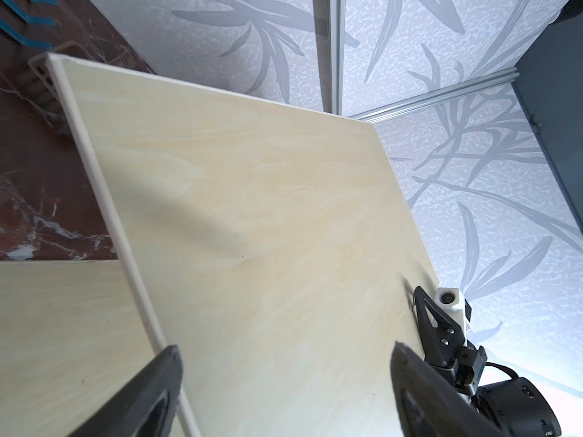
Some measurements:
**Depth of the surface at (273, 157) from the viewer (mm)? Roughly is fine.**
195 mm.

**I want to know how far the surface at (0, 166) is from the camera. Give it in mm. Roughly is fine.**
213 mm.

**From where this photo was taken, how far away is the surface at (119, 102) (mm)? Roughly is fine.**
117 mm.

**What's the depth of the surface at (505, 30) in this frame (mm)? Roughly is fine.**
636 mm.

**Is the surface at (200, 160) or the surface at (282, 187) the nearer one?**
The surface at (200, 160).

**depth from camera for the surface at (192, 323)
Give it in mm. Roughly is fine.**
111 mm.

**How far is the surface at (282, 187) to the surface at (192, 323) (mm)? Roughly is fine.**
112 mm.

